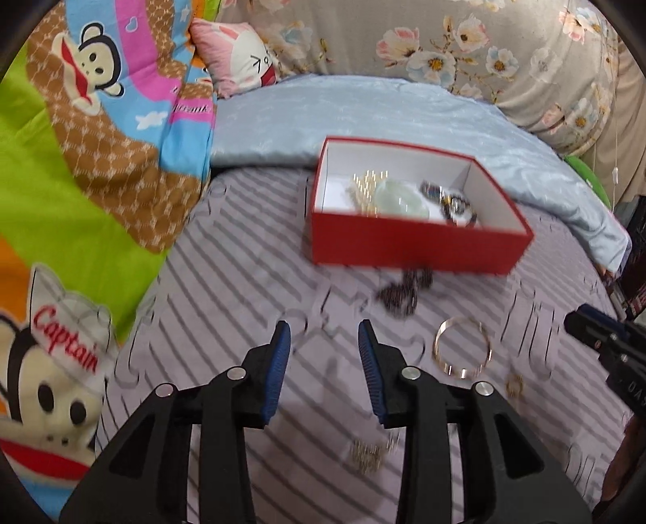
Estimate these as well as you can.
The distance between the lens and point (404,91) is 0.765 m.
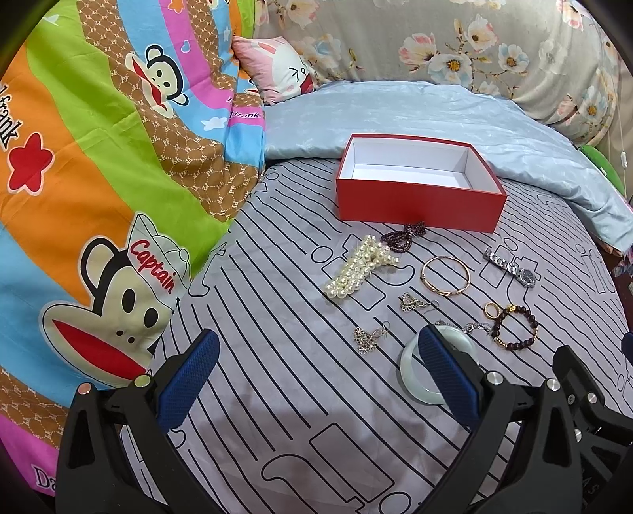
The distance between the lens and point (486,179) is 0.289 m.
